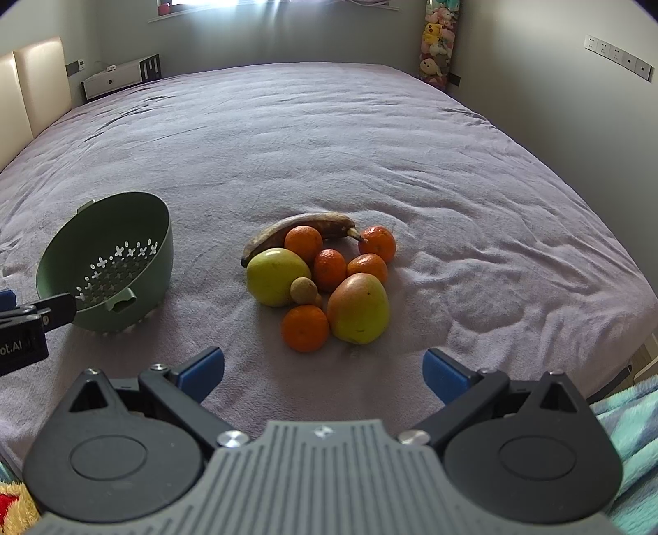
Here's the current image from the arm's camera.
[request] On which side should I place a label so it sits over the green colander, right or left?
[reply] Left.
[request] If a finger tracing straight across the picture must touch the green apple before the green colander, does it start from the left or right?
[reply] Right.
[request] The small brown fruit located at (x=303, y=291) is smaller than the green apple in real life: true or false?
[reply] True.
